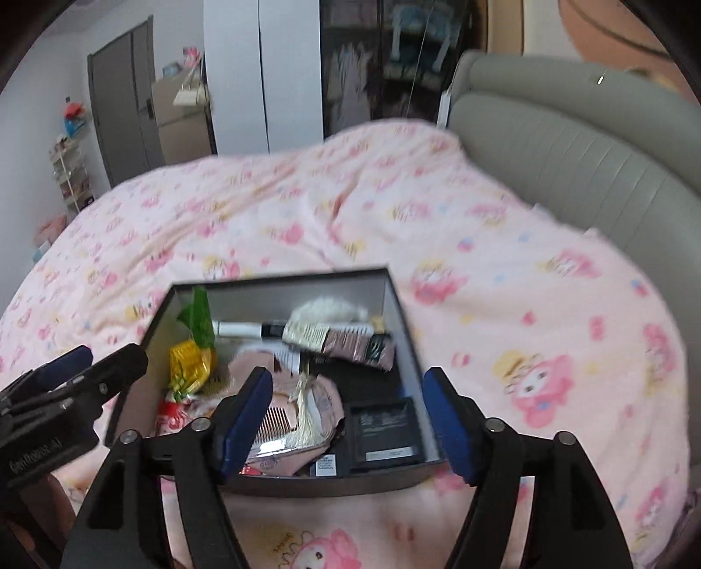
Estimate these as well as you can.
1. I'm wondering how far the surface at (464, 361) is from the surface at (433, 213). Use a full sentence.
The distance of the surface at (433, 213) from the surface at (464, 361) is about 32.6cm.
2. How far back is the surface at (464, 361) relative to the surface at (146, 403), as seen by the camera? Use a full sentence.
Measured from the camera, the surface at (464, 361) sits behind the surface at (146, 403) by 7.4cm.
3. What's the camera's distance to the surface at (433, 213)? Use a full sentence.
The range from the camera to the surface at (433, 213) is 50.6cm.
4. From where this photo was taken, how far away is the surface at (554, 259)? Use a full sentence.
The distance between the camera and the surface at (554, 259) comes out to 31.3cm.
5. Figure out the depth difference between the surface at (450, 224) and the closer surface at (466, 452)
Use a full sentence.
The depth of the surface at (450, 224) exceeds that of the surface at (466, 452) by 40.7cm.
